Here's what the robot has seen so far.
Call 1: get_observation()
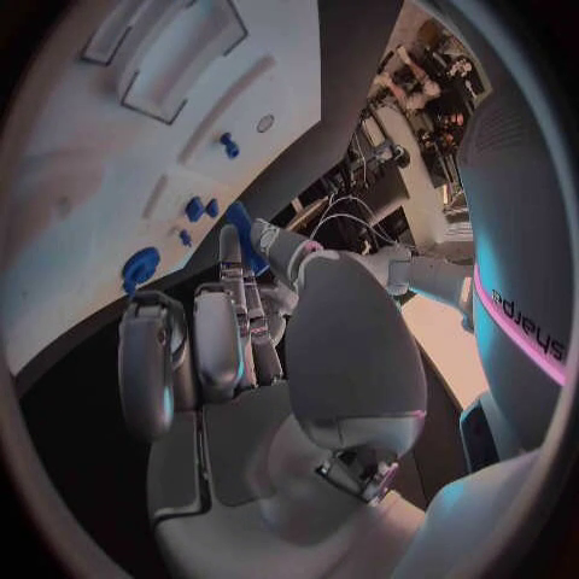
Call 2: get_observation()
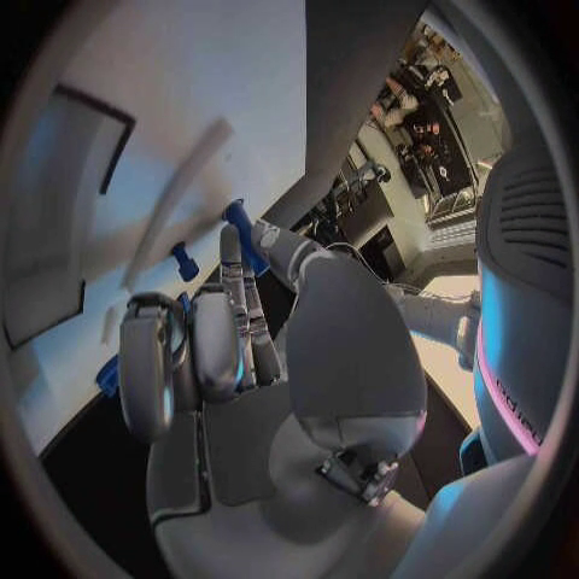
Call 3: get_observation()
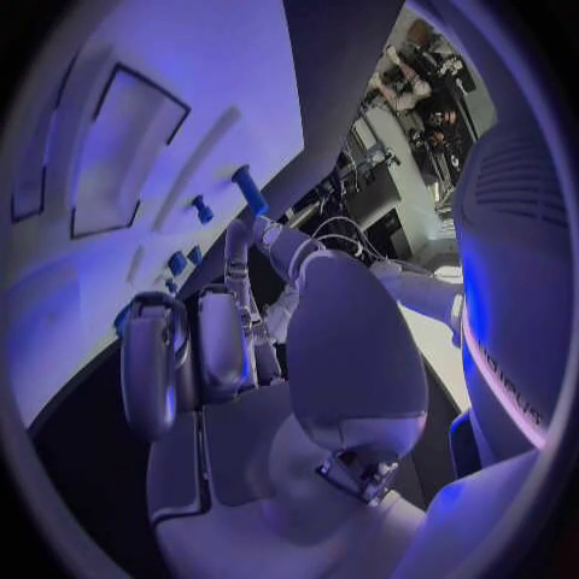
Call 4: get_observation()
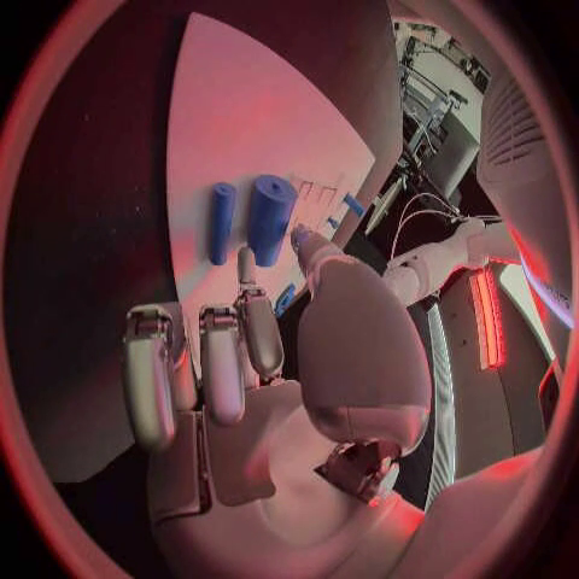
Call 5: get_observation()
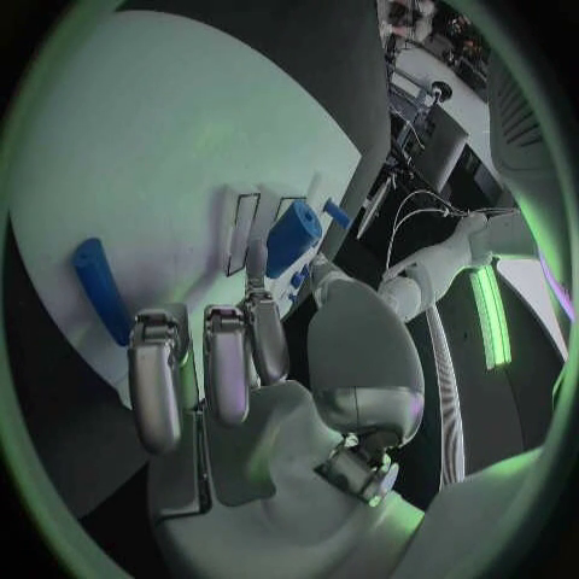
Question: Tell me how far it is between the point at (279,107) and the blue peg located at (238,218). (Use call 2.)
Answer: Roughly 72 millimeters

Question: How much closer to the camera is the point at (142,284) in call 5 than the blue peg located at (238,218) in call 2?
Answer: 50 millimeters

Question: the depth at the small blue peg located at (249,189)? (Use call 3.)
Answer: Roughly 144 millimeters

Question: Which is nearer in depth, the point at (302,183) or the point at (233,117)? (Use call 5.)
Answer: The point at (233,117)

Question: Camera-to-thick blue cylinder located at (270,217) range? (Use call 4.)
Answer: Roughly 107 millimeters

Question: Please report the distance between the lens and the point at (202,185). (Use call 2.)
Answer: Roughly 75 millimeters

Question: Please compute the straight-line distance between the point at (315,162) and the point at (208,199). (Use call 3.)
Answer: Roughly 268 millimeters

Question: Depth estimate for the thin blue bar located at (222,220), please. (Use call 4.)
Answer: Roughly 93 millimeters

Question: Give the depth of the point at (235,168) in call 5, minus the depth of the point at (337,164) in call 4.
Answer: -94 millimeters

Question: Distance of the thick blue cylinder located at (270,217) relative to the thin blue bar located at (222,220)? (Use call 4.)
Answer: Roughly 33 millimeters

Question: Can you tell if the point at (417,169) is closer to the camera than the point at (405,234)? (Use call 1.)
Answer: Yes

